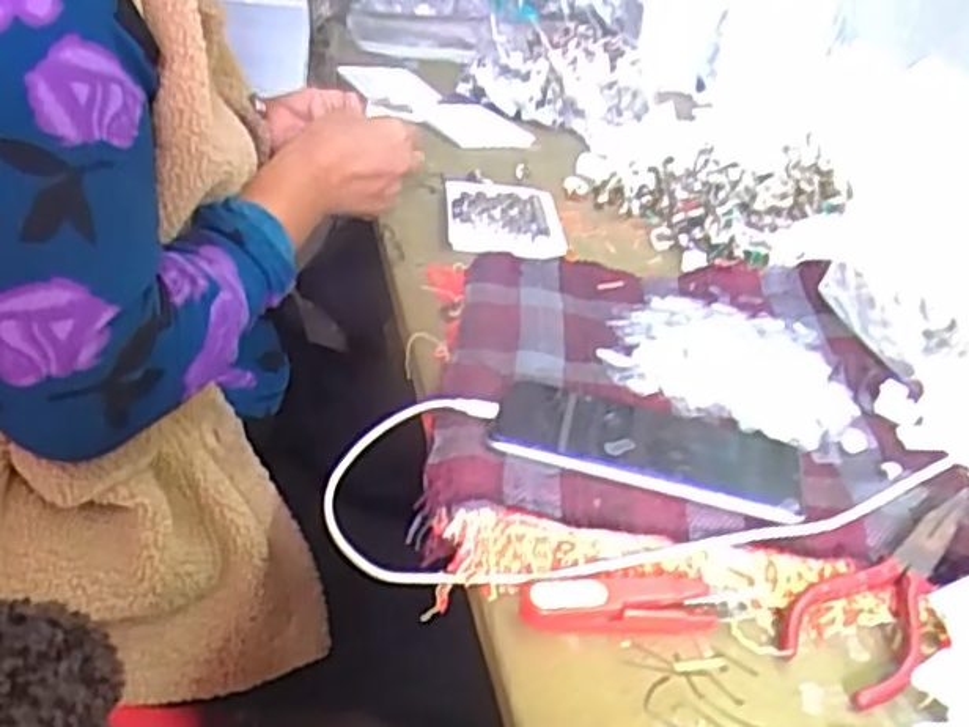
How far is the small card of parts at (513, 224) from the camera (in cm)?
81.8
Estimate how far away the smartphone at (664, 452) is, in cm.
52.0
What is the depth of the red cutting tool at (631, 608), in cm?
43.3
